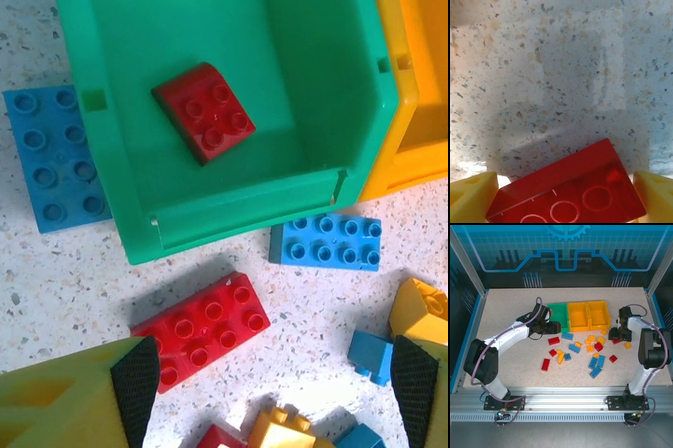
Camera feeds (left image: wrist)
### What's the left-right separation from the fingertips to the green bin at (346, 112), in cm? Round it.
3 cm right

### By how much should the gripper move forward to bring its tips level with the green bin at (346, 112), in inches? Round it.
roughly 4 in

